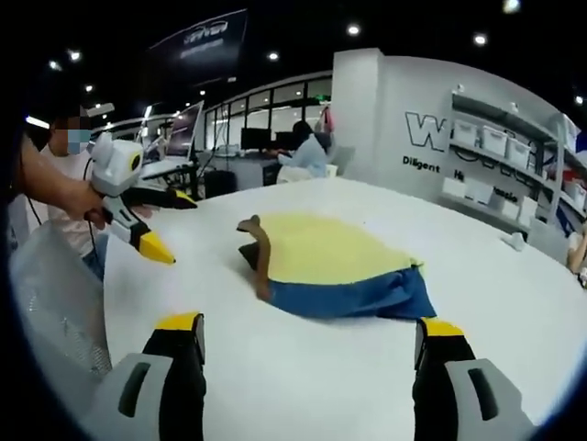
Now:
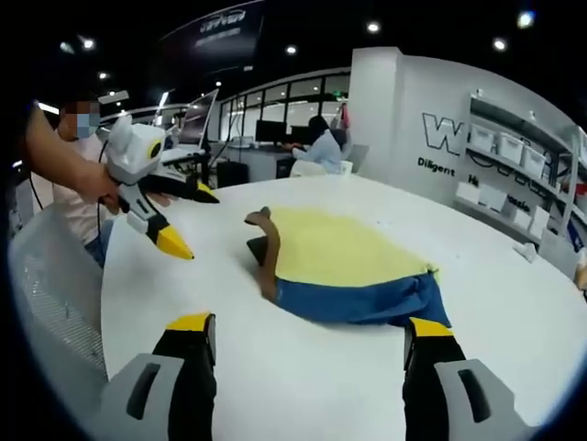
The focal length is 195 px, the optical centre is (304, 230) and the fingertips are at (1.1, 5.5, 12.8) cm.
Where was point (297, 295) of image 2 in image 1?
[289, 295]
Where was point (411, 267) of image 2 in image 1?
[395, 263]
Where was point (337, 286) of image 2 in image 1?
[326, 284]
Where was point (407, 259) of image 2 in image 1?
[392, 255]
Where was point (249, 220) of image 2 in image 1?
[240, 228]
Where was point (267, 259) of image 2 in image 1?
[259, 263]
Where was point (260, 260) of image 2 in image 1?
[253, 265]
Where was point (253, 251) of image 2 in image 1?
[246, 256]
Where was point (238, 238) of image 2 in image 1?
[230, 245]
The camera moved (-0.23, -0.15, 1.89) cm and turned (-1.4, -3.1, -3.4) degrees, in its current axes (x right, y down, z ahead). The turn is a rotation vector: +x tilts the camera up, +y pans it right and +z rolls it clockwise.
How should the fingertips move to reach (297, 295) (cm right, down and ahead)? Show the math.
Same point in image 1: (289, 295)
Lens distortion: small
Without the rotation = (289, 295) rotated by (1.4, 3.1, 3.4) degrees = (296, 289)
Parallax in y = 289 - 295 = -6 px, too small to triangulate
Depth by eye ≈ 23.0 cm
Right of the camera ≈ -0.9 cm
Down from the camera ≈ 8.1 cm
Offset = (right, down, depth) - fingertips = (-0.9, 8.1, 23.0) - (1.1, 5.5, 12.8) = (-2.0, 2.6, 10.2) cm
Would closing now pinch that exact spot? no
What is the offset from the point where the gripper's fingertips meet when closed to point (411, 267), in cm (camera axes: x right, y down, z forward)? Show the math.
Same point in image 1: (395, 263)
Lens distortion: too large to triangulate
Depth by eye ≈ 25.4 cm
Right of the camera ≈ 15.9 cm
Down from the camera ≈ 5.6 cm
Offset = (right, down, depth) - fingertips = (15.9, 5.6, 25.4) - (1.1, 5.5, 12.8) = (14.8, 0.1, 12.6) cm
Would closing now pinch that exact spot? no
